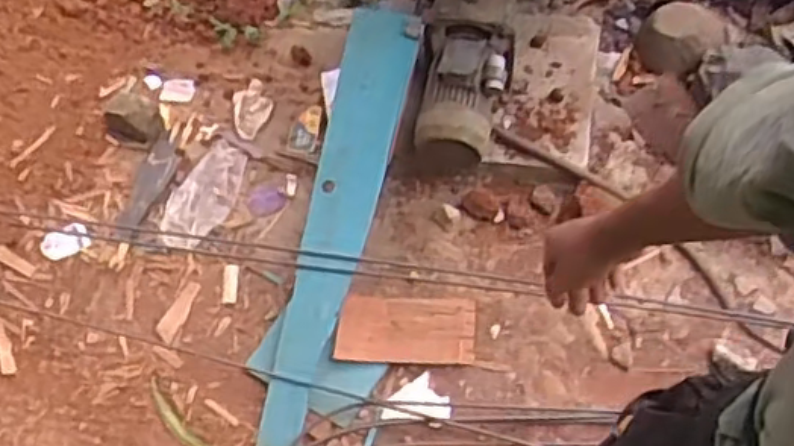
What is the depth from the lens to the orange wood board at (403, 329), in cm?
164.6
